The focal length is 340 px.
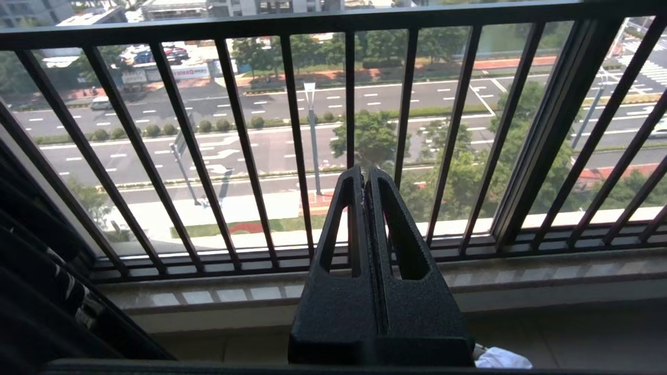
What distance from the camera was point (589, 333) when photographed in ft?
4.08

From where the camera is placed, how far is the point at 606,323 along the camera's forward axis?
4.105ft

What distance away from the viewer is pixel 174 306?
1.06 m

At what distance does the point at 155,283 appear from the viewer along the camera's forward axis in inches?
42.16
